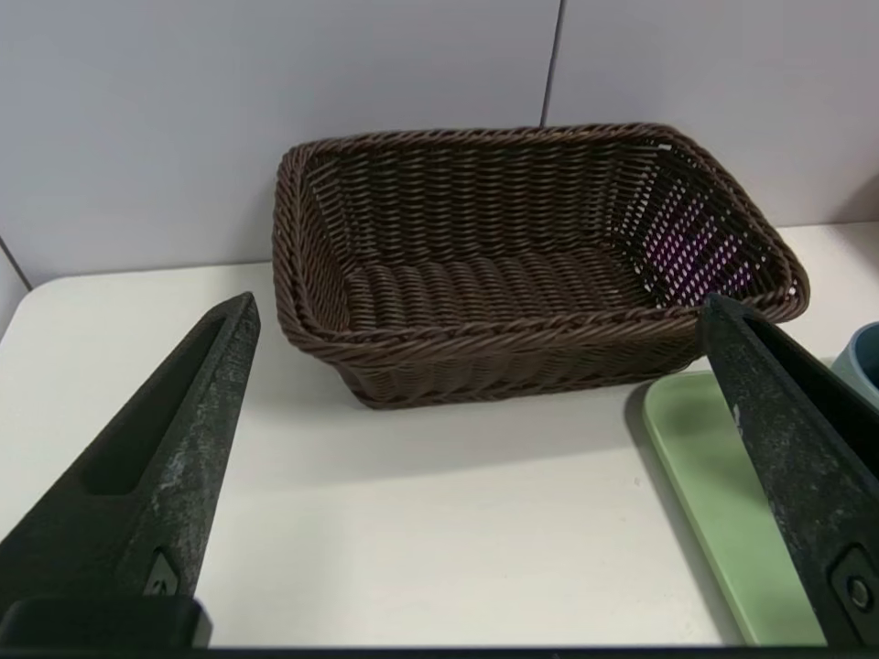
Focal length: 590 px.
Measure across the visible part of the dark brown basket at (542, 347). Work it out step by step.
Actual size ≈ 29.3 cm
Opposite edges: (273, 280), (781, 237)
Size in the image = √((781 - 273)² + (280 - 237)²) = 510 px
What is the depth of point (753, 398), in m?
0.10
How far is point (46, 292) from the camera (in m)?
0.44
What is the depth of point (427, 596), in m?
0.30
